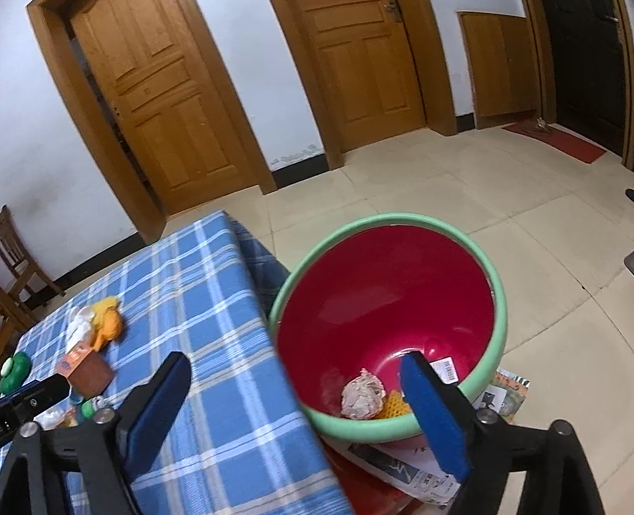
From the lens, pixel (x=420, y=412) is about 88 millimeters away.
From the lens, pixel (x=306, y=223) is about 1462 millimeters away.
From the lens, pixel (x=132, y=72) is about 1407 millimeters away.
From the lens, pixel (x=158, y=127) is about 1685 millimeters away.
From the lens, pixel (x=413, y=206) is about 1325 millimeters away.
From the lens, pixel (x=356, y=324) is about 433 millimeters away.
